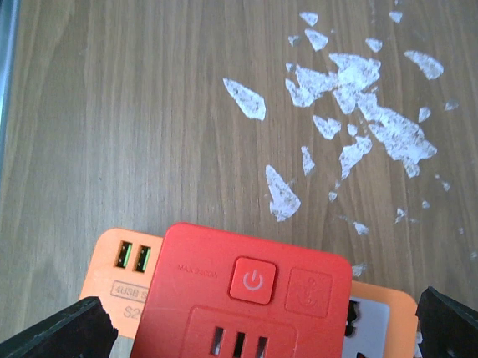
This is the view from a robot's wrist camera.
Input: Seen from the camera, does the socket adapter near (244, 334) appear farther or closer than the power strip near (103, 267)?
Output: closer
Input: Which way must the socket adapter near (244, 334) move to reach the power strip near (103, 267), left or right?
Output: left
